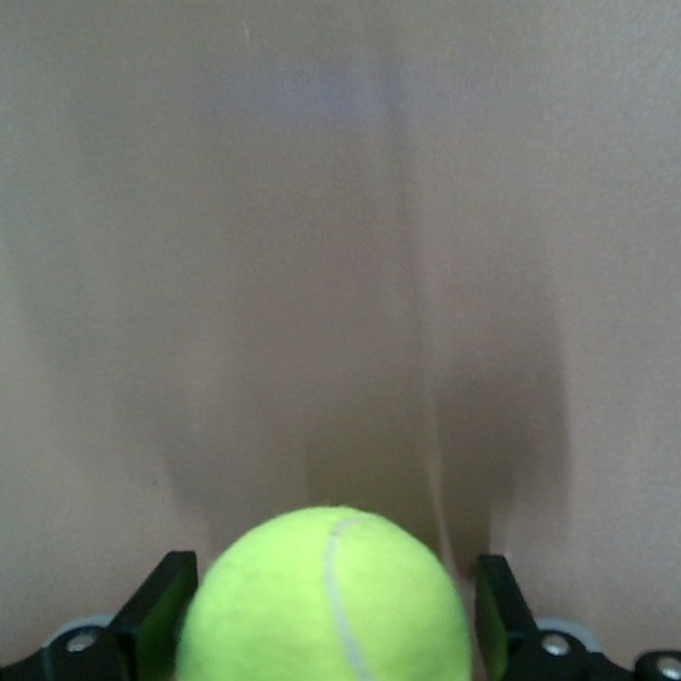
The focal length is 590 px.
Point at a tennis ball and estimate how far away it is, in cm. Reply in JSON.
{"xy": [326, 619], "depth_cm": 11.7}
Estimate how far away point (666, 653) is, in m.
0.10
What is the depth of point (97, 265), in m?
0.16
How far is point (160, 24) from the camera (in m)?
0.14
